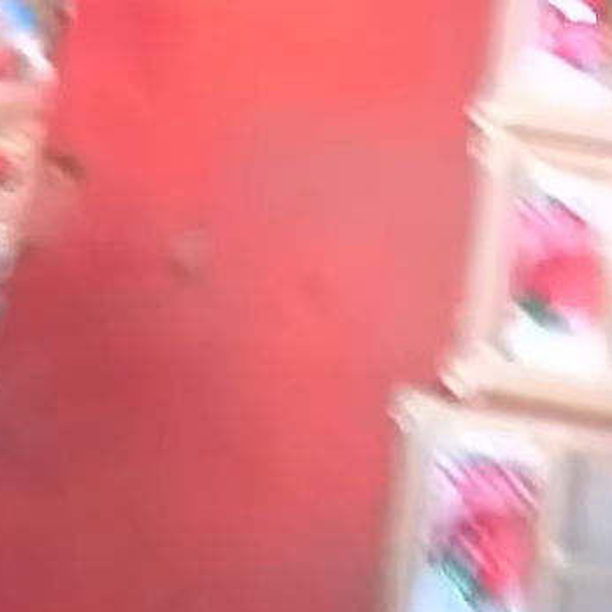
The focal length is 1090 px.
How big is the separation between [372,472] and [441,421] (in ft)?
0.076

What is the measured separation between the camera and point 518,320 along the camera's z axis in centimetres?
29.8

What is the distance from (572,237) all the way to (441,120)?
2.14 inches

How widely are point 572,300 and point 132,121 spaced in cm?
13.7

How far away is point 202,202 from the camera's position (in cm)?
31.7

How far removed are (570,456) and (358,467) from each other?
0.182ft

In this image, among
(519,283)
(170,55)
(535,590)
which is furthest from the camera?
(170,55)

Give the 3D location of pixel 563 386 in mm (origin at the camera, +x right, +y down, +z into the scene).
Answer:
(70, 22, 295)

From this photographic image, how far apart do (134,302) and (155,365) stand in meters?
0.019

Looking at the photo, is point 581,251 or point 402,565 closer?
point 402,565

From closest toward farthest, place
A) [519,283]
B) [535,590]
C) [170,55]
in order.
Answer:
1. [535,590]
2. [519,283]
3. [170,55]

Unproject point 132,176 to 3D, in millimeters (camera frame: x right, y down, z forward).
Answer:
(-51, -38, 319)

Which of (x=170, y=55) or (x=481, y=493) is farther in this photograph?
(x=170, y=55)

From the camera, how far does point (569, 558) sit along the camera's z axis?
276 millimetres

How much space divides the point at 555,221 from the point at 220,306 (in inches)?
3.84

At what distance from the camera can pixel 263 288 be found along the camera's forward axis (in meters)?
0.309

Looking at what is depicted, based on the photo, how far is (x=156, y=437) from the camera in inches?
11.57

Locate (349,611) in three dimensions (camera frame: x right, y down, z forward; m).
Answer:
(0.011, 0.076, 0.273)

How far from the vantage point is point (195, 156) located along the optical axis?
32.3 cm

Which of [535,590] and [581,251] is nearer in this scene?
[535,590]

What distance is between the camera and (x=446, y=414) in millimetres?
293

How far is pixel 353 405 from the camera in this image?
0.294 m

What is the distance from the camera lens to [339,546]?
0.279m
